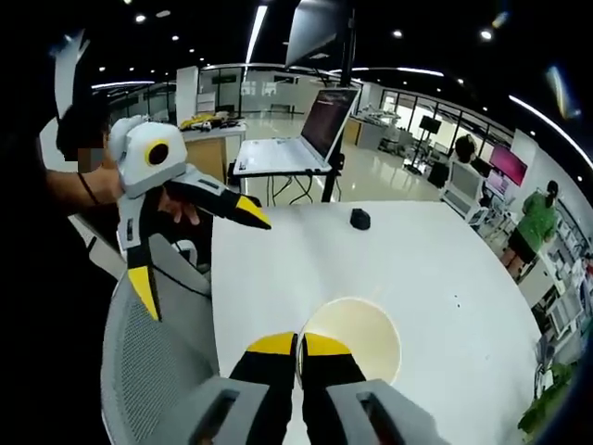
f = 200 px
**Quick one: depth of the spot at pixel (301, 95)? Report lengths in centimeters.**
445.6 cm

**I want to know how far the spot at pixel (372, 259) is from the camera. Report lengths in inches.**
19.4 in

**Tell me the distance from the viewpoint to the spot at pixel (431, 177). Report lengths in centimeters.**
328.6 cm

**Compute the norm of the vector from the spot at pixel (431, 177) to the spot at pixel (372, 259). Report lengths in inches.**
160.5 in

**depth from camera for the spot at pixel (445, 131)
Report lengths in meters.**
3.365 m

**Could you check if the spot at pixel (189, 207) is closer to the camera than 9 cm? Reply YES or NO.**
NO

